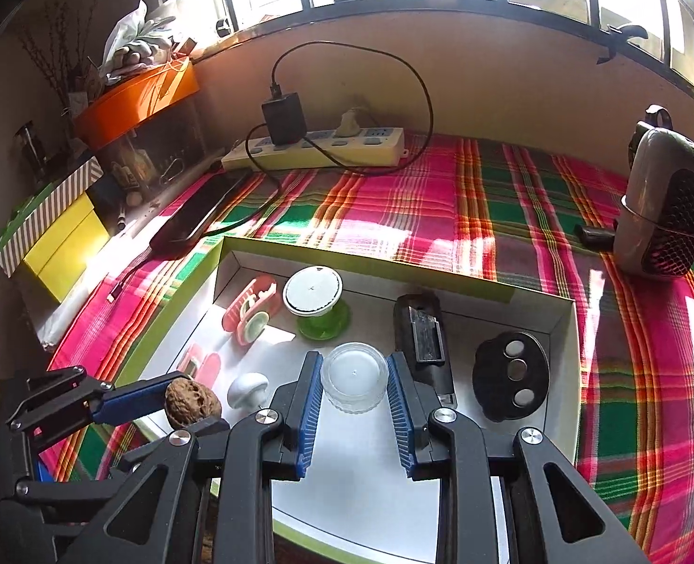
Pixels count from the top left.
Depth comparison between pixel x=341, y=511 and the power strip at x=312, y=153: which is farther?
The power strip at x=312, y=153
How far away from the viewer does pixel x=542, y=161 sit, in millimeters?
300 millimeters
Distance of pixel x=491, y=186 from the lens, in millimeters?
268 millimeters
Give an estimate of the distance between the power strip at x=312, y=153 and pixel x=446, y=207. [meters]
0.182 meters
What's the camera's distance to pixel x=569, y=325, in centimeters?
11.9 centimeters
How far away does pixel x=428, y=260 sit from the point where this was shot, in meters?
0.205 meters
